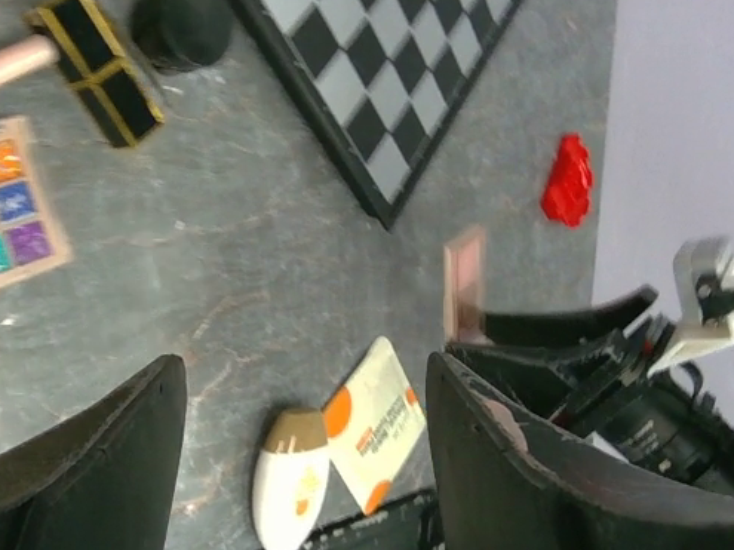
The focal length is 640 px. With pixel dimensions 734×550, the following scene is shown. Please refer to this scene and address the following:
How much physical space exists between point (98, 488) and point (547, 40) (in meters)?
0.708

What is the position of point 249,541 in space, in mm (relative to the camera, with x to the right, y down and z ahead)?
(-78, 177, 416)

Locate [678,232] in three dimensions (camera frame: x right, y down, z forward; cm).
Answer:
(38.0, -5.3, 82.1)

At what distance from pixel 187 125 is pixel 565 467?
32.0 cm

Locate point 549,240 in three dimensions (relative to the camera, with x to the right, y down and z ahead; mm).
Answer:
(201, -38, 734)

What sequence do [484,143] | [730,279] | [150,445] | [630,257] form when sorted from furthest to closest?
[630,257]
[484,143]
[730,279]
[150,445]

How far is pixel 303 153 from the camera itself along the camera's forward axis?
0.426 m

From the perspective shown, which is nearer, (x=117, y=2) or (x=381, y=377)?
(x=117, y=2)

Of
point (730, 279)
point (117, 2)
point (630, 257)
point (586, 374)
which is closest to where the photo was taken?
point (117, 2)

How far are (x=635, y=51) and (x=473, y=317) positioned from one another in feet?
1.855

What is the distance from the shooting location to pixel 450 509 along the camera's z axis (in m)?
0.119

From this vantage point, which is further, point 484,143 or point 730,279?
point 484,143

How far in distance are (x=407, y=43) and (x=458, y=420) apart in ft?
1.336

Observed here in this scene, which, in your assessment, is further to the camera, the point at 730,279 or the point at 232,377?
the point at 232,377

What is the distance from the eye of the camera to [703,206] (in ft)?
2.637

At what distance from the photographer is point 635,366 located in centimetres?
36.8

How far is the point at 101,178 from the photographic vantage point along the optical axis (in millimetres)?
316

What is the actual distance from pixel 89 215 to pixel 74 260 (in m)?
0.024

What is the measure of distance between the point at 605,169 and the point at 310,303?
587 mm

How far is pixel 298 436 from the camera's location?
1.349 feet

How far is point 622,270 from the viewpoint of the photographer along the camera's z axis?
0.859 m

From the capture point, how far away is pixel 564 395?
397 millimetres

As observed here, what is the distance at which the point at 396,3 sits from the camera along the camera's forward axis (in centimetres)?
45.7
